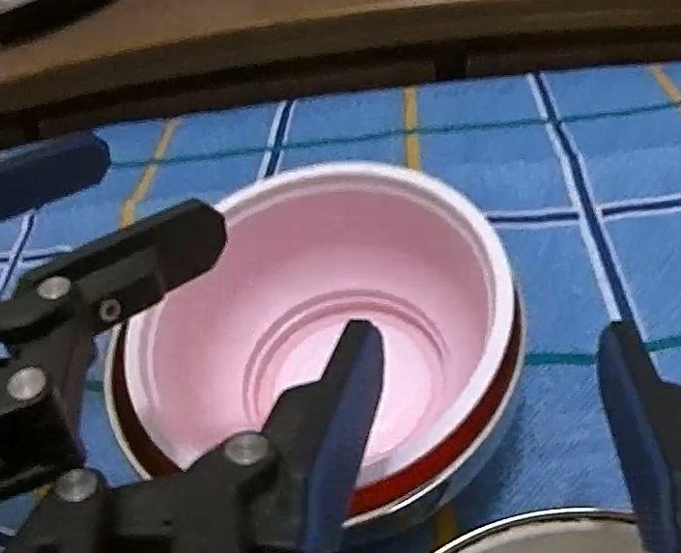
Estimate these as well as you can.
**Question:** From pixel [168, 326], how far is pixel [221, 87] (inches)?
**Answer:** Roughly 10.1 in.

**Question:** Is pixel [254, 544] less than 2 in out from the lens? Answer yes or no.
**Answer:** No.

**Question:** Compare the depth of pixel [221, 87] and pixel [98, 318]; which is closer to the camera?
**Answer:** Pixel [98, 318].

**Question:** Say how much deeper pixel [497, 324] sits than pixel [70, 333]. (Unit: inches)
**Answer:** Roughly 1.5 in.

